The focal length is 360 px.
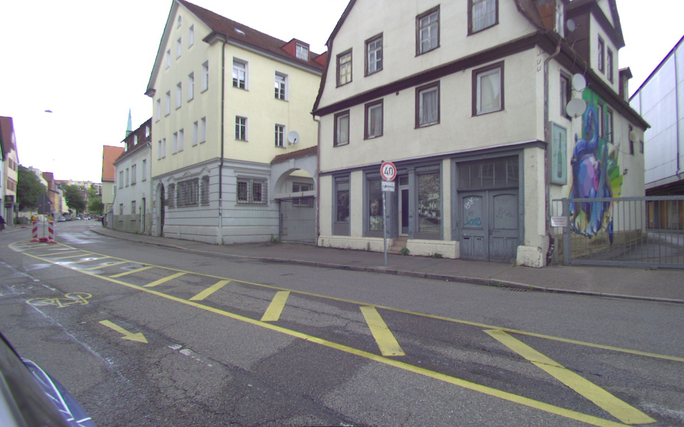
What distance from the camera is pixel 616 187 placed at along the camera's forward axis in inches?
636

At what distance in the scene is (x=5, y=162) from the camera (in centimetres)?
4370

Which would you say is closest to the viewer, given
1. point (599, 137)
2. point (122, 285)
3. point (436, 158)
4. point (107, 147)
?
point (122, 285)

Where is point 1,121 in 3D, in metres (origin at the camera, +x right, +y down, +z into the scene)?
(-38.38, -10.16, 40.68)

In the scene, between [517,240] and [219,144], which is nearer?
[517,240]

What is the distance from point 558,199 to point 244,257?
451 inches

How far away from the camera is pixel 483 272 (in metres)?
9.65

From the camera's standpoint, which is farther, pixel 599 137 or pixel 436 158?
pixel 599 137

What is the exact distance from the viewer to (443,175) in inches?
505

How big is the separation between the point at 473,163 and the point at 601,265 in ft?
15.7

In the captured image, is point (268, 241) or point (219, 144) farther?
point (268, 241)

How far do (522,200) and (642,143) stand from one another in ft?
51.8

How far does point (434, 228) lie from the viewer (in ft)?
43.5

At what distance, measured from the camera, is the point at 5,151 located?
147ft

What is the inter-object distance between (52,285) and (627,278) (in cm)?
1321

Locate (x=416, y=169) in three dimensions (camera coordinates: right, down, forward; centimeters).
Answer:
(309, -161, 1371)

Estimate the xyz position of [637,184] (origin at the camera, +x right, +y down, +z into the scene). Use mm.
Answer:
(16166, -1437, 19074)

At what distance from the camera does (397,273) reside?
1018 cm

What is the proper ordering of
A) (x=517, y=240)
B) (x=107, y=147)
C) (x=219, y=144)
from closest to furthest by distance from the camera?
(x=517, y=240), (x=219, y=144), (x=107, y=147)

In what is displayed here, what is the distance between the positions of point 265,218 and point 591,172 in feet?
52.0

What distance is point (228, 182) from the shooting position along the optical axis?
764 inches

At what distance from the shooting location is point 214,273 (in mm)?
9641

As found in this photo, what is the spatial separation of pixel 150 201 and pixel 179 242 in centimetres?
949
